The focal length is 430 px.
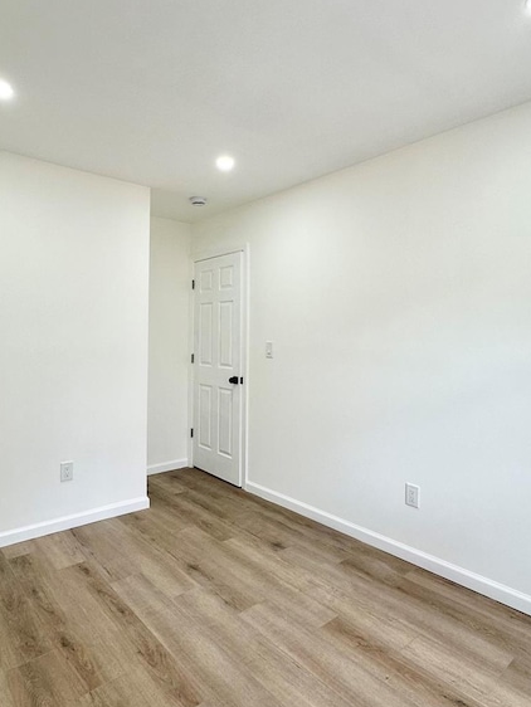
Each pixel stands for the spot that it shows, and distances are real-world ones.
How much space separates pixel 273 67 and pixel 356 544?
9.14ft

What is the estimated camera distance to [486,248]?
2325 millimetres

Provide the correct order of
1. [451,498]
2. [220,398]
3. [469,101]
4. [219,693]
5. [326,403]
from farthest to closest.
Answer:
[220,398], [326,403], [451,498], [469,101], [219,693]

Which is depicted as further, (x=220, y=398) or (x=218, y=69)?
(x=220, y=398)

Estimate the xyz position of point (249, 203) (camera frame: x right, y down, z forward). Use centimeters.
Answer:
(-15, -133, 368)

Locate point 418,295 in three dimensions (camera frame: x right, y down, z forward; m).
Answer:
(0.91, -0.36, 2.62)

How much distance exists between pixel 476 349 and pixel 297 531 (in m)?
1.70

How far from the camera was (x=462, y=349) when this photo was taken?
2439mm

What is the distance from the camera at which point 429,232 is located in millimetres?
2552

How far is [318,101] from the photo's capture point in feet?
6.87

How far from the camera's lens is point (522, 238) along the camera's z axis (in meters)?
2.20

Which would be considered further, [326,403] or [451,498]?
[326,403]

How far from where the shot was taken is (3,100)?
2.00 m

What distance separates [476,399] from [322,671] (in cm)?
149

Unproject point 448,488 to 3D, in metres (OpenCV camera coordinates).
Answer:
(1.02, 0.75, 2.52)

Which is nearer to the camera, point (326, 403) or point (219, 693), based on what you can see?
point (219, 693)

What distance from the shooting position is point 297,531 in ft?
10.1

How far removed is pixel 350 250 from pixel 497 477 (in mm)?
1619

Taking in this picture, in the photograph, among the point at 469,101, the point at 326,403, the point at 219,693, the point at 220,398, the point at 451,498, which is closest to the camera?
the point at 219,693

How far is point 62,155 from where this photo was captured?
2.64 m

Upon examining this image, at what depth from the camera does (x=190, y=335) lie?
435cm

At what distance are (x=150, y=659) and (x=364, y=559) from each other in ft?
4.61

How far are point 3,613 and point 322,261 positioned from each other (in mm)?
2786
